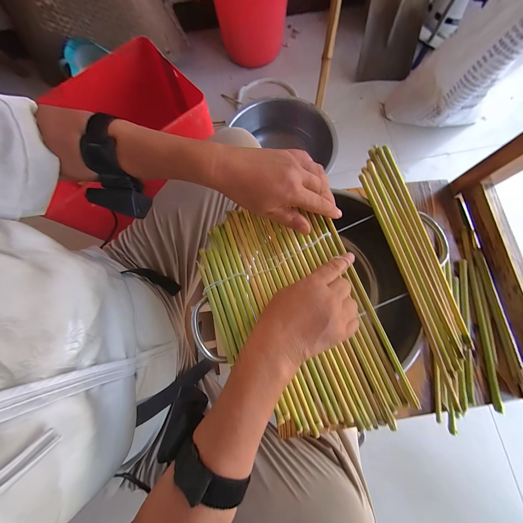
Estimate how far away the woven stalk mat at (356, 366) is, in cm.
28.1
